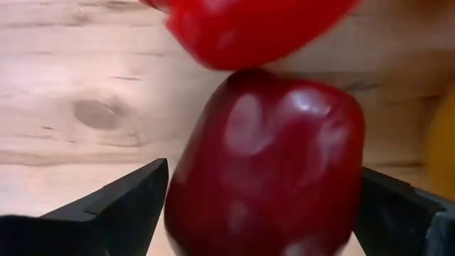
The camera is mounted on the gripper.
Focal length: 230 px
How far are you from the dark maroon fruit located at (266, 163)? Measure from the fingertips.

Approximately 1.5 in.

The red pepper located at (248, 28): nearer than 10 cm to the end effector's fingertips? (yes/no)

Yes.

